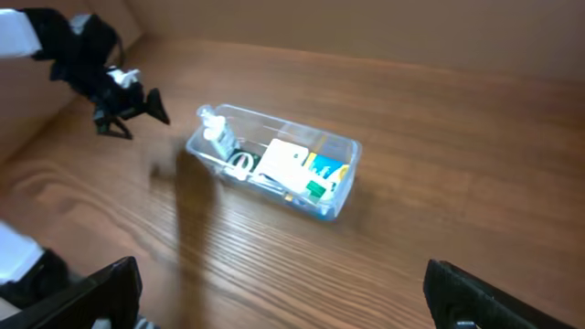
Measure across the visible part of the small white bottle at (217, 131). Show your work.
True span ≈ 5.3 cm
Endpoints: (205, 138), (228, 126)
Apparent span = √((228 − 205)² + (138 − 126)²) = 26 px
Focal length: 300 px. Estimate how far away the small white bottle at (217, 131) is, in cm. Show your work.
Depth = focal length × true span / apparent span = 300 × 5.3 / 26 = 61.2 cm
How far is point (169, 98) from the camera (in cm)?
83.2
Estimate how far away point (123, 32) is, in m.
1.008
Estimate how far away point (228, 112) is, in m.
0.627
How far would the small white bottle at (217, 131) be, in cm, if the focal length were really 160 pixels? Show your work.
Depth = focal length × true span / apparent span = 160 × 5.3 / 26 = 32.6 cm
